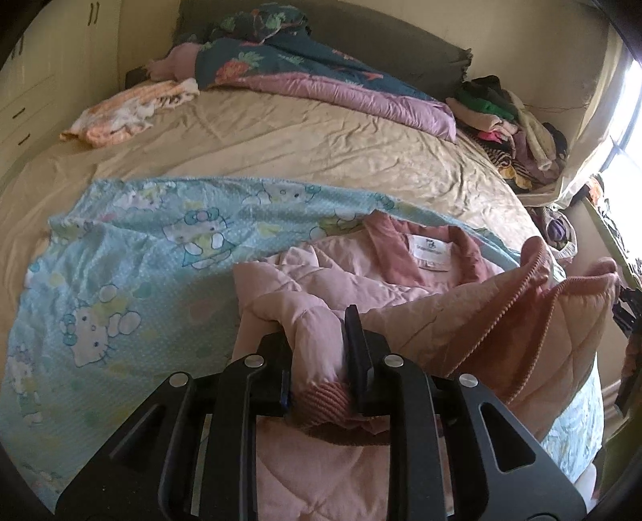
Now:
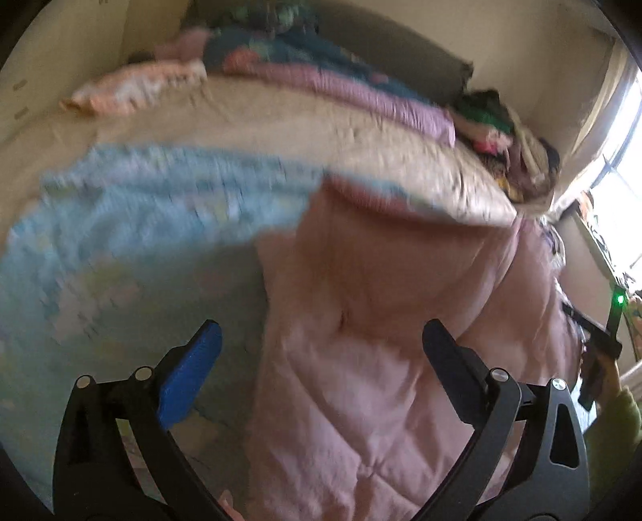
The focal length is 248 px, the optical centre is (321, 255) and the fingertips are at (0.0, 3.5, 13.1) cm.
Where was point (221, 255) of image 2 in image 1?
[207, 284]
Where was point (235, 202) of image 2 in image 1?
[219, 230]
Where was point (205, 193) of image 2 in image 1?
[192, 224]
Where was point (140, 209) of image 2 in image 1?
[136, 244]
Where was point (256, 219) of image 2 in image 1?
[238, 246]
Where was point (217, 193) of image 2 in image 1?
[203, 223]
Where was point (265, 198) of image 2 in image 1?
[247, 223]
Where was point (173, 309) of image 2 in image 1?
[168, 334]
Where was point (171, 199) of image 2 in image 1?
[163, 232]
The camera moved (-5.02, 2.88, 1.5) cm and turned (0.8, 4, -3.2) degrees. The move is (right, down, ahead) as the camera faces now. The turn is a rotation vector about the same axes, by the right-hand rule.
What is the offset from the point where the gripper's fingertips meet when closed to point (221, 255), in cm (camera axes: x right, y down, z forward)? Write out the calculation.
Same point in image 1: (207, 284)
Lens distortion: too large to triangulate
Estimated depth ~ 24.0 cm
Right of the camera ~ -10.2 cm
Down from the camera ~ 0.1 cm
Offset = (right, down, depth) - fingertips = (-10.2, 0.1, 24.0) - (0.0, 3.5, 13.1) = (-10.2, -3.4, 10.9) cm
Between the fingers? no
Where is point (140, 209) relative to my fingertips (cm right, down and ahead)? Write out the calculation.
Same point in image 1: (136, 244)
Lens distortion: too large to triangulate
Estimated depth ~ 22.9 cm
Right of the camera ~ -21.0 cm
Down from the camera ~ -5.3 cm
Offset = (right, down, depth) - fingertips = (-21.0, -5.3, 22.9) - (0.0, 3.5, 13.1) = (-21.0, -8.8, 9.8) cm
Between the fingers? no
